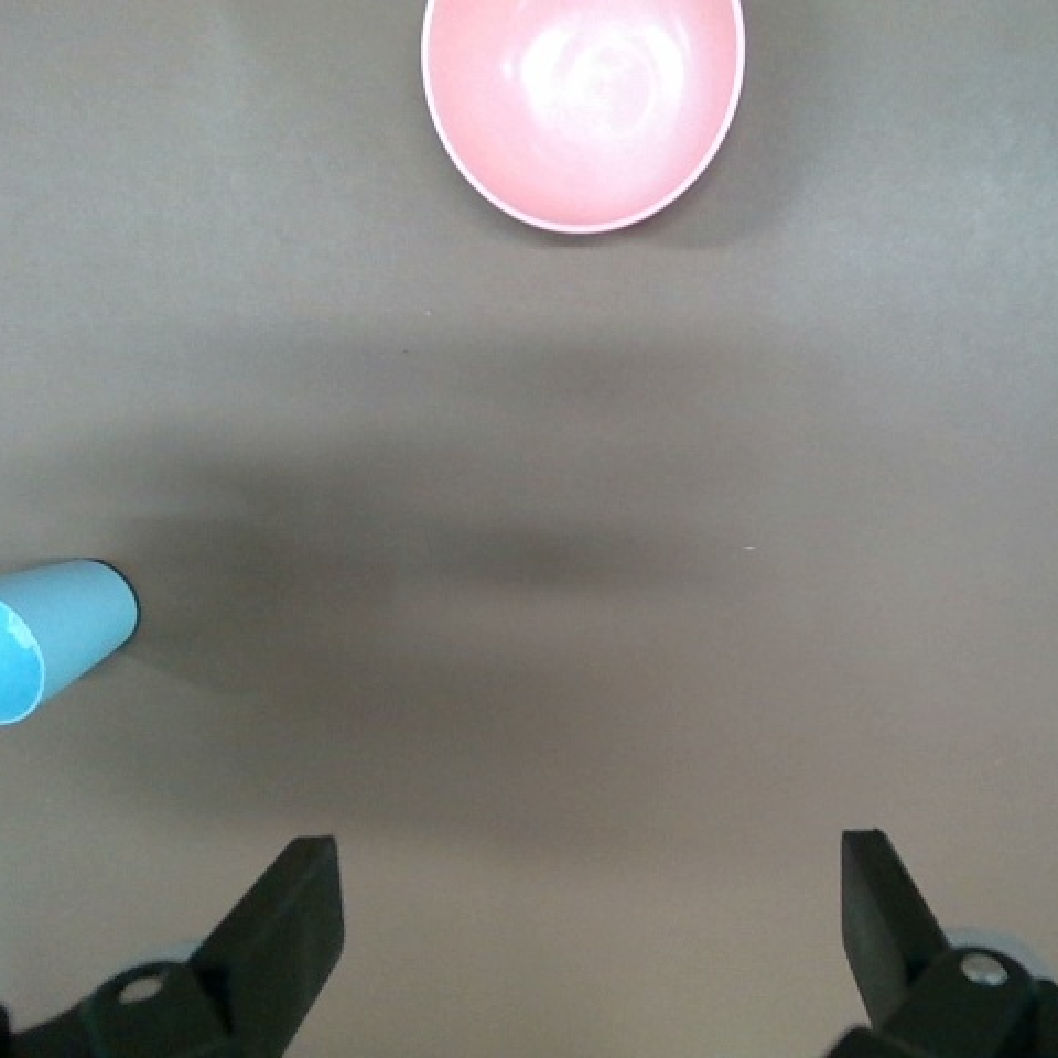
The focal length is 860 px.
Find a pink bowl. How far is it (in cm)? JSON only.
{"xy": [580, 111], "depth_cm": 39.1}
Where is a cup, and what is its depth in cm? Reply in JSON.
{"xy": [84, 616], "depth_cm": 46.8}
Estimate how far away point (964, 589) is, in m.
0.434
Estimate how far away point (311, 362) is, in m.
0.454
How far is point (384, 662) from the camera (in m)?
0.500
